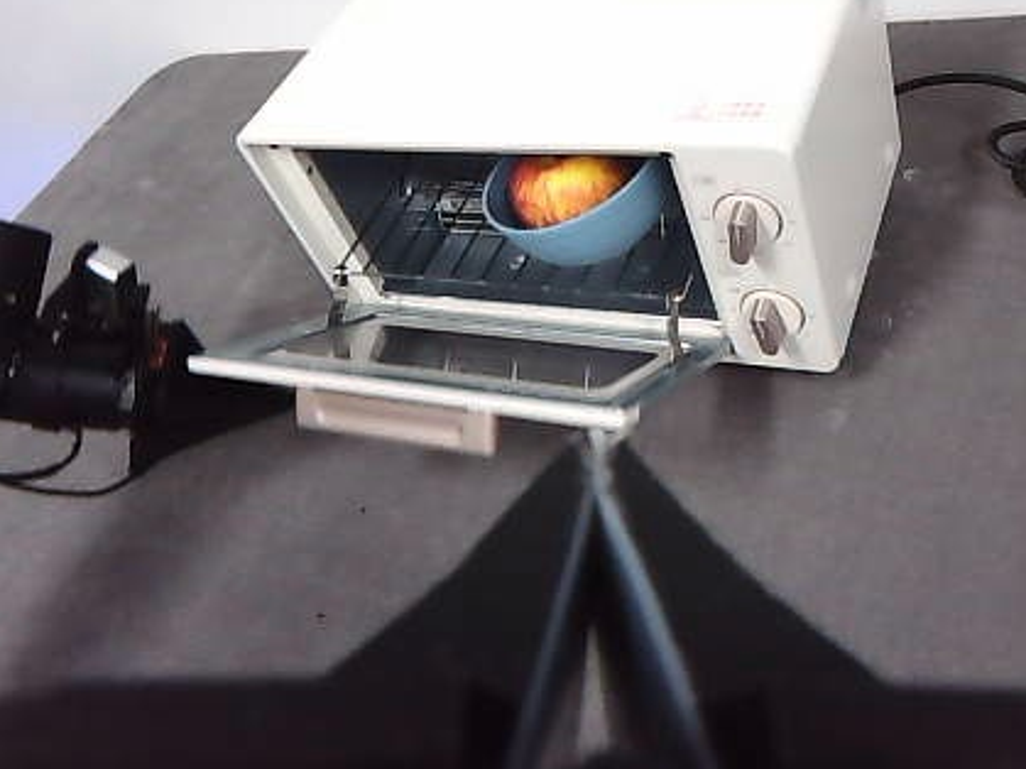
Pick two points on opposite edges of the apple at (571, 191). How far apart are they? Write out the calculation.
Real size ~ 6.3 cm
Opposite edges: (510, 191), (613, 191)
Size in the image = 613 - 510 = 103 px
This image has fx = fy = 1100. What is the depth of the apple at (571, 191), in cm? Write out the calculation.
Depth = focal length * real size / size in the image = 1100 * 6.3 / 103 = 67.3 cm
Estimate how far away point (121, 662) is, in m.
0.68
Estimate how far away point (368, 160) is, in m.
0.76
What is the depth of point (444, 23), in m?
0.71
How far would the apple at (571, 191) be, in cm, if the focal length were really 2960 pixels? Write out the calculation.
Depth = focal length * real size / size in the image = 2960 * 6.3 / 103 = 181.0 cm
